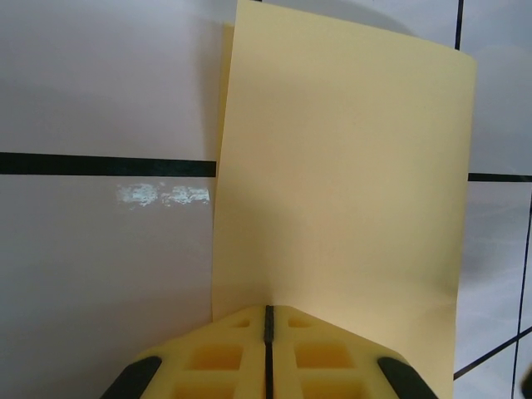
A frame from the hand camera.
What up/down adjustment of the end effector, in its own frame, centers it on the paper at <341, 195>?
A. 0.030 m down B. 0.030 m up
B
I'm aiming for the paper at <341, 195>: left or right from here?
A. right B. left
A
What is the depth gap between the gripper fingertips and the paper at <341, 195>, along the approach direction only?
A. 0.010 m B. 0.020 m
B
